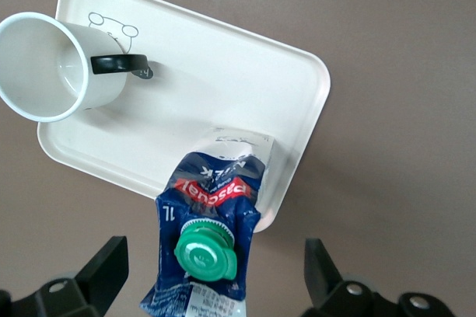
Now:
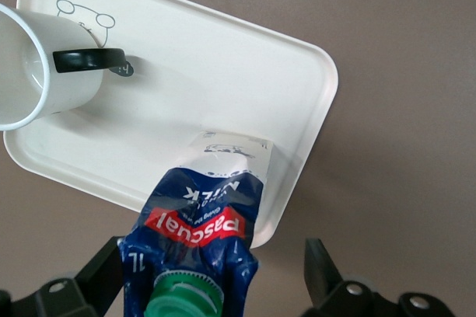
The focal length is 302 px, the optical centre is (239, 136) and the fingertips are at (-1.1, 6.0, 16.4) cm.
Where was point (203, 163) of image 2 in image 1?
[215, 149]
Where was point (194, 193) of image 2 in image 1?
[209, 171]
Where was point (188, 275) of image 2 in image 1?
[207, 222]
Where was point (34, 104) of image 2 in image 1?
[70, 101]
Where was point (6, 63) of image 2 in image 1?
[45, 66]
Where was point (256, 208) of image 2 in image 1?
[259, 182]
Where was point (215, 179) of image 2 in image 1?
[226, 161]
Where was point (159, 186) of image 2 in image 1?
[180, 165]
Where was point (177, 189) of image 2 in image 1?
[195, 168]
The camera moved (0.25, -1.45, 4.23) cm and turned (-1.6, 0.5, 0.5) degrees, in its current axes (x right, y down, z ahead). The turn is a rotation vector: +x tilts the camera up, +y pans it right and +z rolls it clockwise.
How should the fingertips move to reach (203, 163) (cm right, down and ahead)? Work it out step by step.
Same point in image 1: (215, 149)
Lens distortion: small
Corrected for the turn = (215, 149) rotated by (1.6, -0.5, -0.5) degrees = (212, 141)
Disparity in y = 141 − 163 = -22 px
Pixels from centre = 141 − 136 = 5 px
Depth = (focal length × move down − pixels from centre × move ahead) / disparity = (302 × (-1.45) − 5 × 4.23) / (-22) = (-437.9 − 21.15) / (-22) = -459.05 / (-22) = 20.9 cm
Right of the camera = (x − centre x) × depth / focal length = (203 − 239) × 20.9 / 302 = -2.5 cm
Down from the camera = (y − centre y) × depth / focal length = (163 − 136) × 20.9 / 302 = 1.9 cm
From the fingertips = (right, down, depth) − fingertips = (-2.5, 1.9, 20.9) − (-1.1, 6.0, 16.4) = (-1.4, -4.1, 4.5) cm
Between the fingers? no
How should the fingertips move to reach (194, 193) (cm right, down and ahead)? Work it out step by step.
Same point in image 1: (209, 171)
Lens distortion: small
Corrected for the turn = (209, 171) rotated by (1.6, -0.5, -0.5) degrees = (207, 163)
Disparity in y = 163 − 193 = -30 px
Pixels from centre = 163 − 136 = 27 px
Depth = (focal length × move down − pixels from centre × move ahead) / disparity = (302 × (-1.45) − 27 × 4.23) / (-30) = (-437.9 − 114.21) / (-30) = -552.11 / (-30) = 18.4 cm
Right of the camera = (x − centre x) × depth / focal length = (194 − 239) × 18.4 / 302 = -2.7 cm
Down from the camera = (y − centre y) × depth / focal length = (193 − 136) × 18.4 / 302 = 3.5 cm
From the fingertips = (right, down, depth) − fingertips = (-2.7, 3.5, 18.4) − (-1.1, 6.0, 16.4) = (-1.6, -2.5, 2.0) cm
Between the fingers? no
